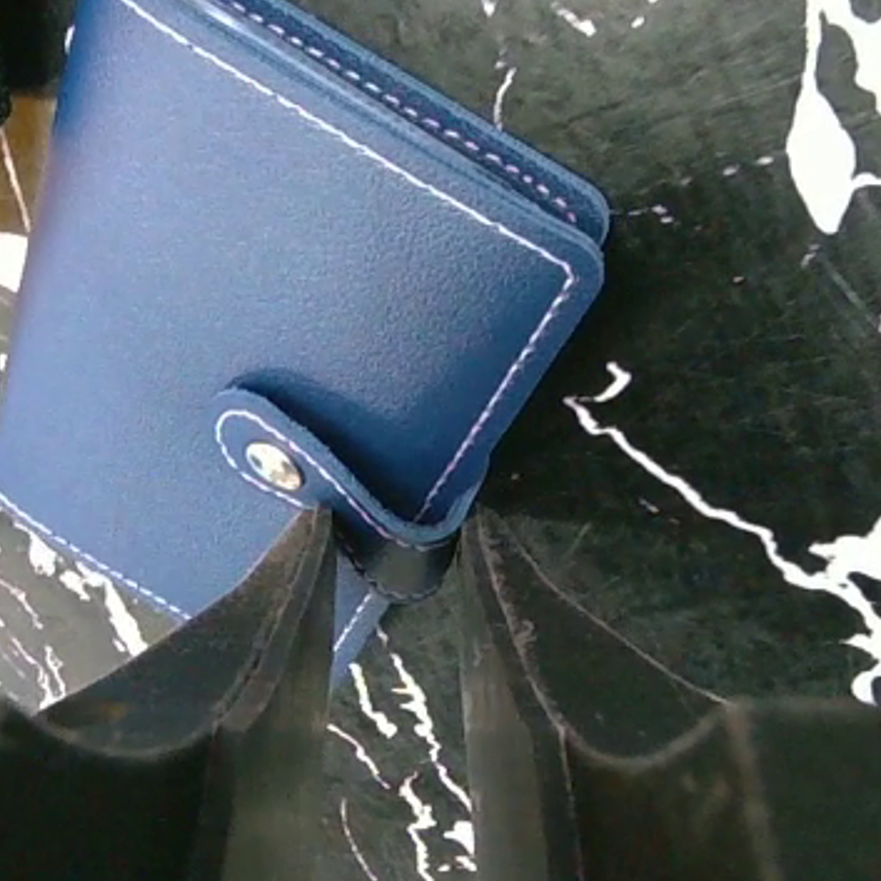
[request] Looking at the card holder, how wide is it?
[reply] About 0.073 meters
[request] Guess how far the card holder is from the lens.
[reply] About 0.128 meters
